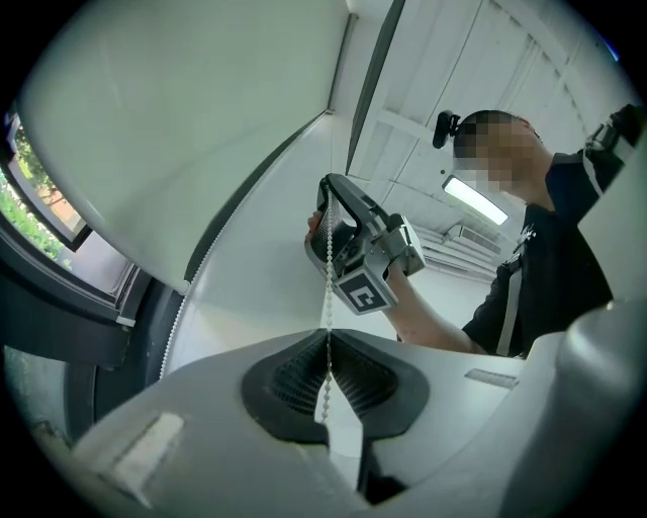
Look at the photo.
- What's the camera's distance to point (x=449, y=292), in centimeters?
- Point (x=449, y=292) sits about 208.5 cm away.
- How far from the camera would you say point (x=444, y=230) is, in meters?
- It's 1.924 m away.
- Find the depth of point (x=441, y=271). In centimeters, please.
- Maybe 218.1 cm.
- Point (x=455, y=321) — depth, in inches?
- 75.1 in from the camera.
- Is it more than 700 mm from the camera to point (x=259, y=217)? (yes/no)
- no
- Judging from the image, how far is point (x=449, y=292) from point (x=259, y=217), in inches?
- It's about 115.7 in.
